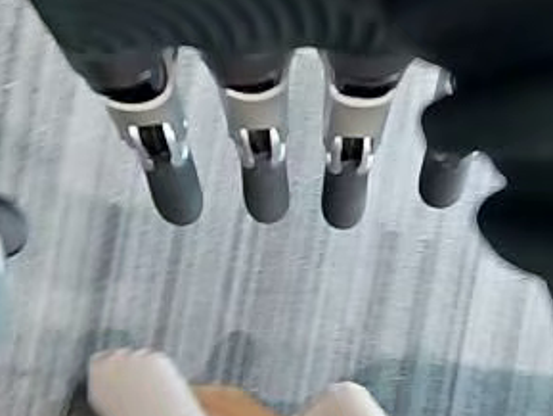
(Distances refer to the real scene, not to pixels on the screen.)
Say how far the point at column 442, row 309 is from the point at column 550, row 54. around 70.5 cm
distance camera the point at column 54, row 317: around 58.5 cm
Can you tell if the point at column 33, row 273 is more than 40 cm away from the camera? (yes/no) yes
